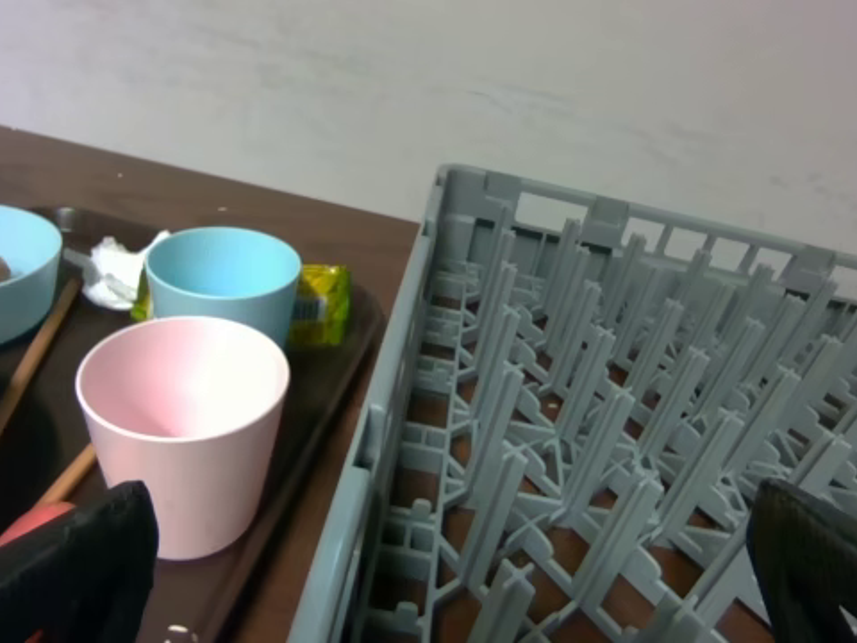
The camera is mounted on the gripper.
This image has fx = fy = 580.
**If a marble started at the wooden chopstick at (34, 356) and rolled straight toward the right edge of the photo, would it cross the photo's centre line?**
Yes

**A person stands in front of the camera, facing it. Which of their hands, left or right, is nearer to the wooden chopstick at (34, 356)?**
Right

